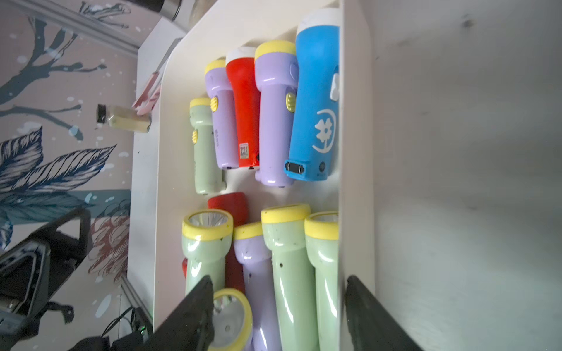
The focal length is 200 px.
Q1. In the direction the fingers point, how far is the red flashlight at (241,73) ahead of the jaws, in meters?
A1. ~0.153 meters

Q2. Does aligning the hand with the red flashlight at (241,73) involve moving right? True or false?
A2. false

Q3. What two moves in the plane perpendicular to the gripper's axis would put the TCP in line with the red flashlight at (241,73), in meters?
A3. left: 0.040 meters, then up: 0.083 meters

